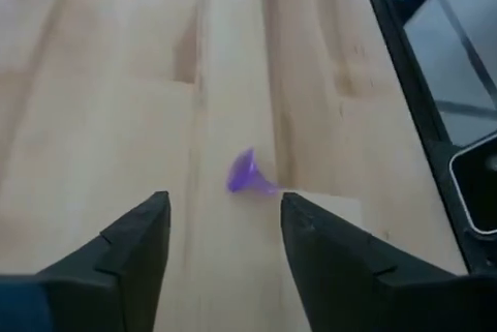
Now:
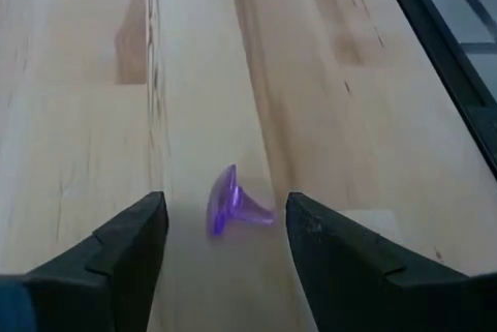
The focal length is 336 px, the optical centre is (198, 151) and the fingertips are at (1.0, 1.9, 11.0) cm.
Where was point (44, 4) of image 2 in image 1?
[125, 17]
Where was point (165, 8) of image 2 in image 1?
[214, 32]
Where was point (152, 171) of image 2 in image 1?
[192, 148]
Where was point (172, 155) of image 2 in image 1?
[207, 138]
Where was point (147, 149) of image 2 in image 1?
[190, 131]
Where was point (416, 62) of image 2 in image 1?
[395, 103]
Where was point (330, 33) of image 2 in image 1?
[333, 71]
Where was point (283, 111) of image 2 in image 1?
[290, 121]
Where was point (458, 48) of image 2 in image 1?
[430, 99]
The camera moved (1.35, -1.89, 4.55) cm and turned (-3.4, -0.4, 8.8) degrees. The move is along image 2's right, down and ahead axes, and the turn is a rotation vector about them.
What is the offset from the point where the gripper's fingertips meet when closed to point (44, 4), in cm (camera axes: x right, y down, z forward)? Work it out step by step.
Same point in image 1: (125, 17)
Lens distortion: small
With the camera's turn undone = (125, 17) rotated by (3.4, 0.4, -8.8) degrees = (104, 7)
Parallax in x = 104 - 44 = 60 px
Pixels from centre = 104 - 198 = -94 px
Depth = (focal length * move right - pixels from centre * move ahead) / parallax = (336 * 1.35 - (-94) * 4.55) / 60 = (453.6 - (-427.7)) / 60 = 881.3 / 60 = 14.7 cm
Right of the camera = (x - centre x) * depth / focal length = (44 - 198) * 14.7 / 336 = -6.7 cm
Down from the camera = (y - centre y) * depth / focal length = (4 - 151) * 14.7 / 336 = -6.4 cm
From the fingertips = (right, down, depth) - fingertips = (-6.7, -6.4, 14.7) - (1.0, 1.9, 11.0) = (-7.7, -8.3, 3.7) cm
Between the fingers? no
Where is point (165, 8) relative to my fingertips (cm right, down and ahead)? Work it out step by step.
Same point in image 1: (214, 32)
Lens distortion: small
With the camera's turn undone = (214, 32) rotated by (3.4, 0.4, -8.8) degrees = (196, 8)
Parallax in x = 196 - 165 = 31 px
Pixels from centre = 196 - 198 = -2 px
Depth = (focal length * move right - pixels from centre * move ahead) / parallax = (336 * 1.35 - (-2) * 4.55) / 31 = (453.6 - (-9.1)) / 31 = 462.7 / 31 = 14.9 cm
Right of the camera = (x - centre x) * depth / focal length = (165 - 198) * 14.9 / 336 = -1.5 cm
Down from the camera = (y - centre y) * depth / focal length = (8 - 151) * 14.9 / 336 = -6.3 cm
From the fingertips = (right, down, depth) - fingertips = (-1.5, -6.3, 14.9) - (1.0, 1.9, 11.0) = (-2.5, -8.2, 3.9) cm
Between the fingers? no
